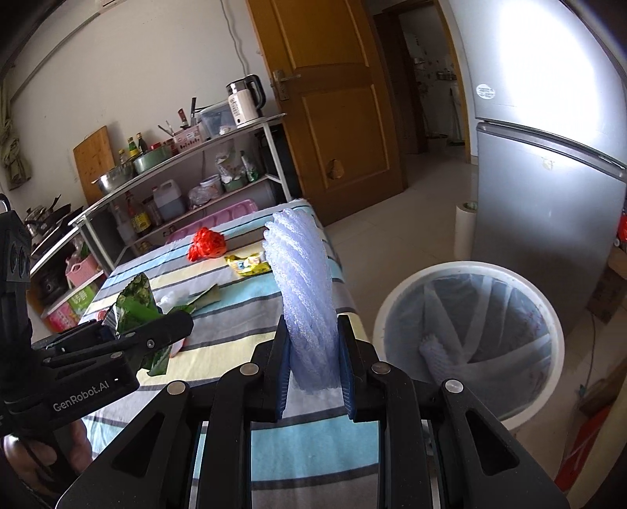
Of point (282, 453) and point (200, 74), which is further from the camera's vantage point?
point (200, 74)

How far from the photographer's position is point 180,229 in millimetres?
1215

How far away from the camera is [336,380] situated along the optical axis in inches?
3.88

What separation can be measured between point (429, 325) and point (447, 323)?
0.03 meters

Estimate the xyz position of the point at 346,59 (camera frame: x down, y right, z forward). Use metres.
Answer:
(-1.187, 0.199, 1.017)

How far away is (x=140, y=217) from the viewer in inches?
43.23

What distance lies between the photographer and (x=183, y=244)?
499 millimetres

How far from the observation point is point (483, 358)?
1.021 feet

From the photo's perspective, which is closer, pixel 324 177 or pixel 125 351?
pixel 125 351

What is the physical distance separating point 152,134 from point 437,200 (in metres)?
1.86

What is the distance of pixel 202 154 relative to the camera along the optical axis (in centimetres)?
126.8

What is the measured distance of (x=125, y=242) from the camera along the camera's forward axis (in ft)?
3.59

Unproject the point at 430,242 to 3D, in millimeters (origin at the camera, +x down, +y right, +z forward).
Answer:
(-102, 587, 1092)

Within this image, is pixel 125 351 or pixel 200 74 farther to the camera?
pixel 200 74

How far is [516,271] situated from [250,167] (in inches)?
53.54

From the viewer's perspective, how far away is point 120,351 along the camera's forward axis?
8.7 centimetres

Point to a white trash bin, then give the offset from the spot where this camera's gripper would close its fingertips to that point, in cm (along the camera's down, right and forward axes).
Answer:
[470,344], offset (10.4, 27.3, 20.4)

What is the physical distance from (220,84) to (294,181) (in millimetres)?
806

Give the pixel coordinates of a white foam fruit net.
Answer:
(304, 282)
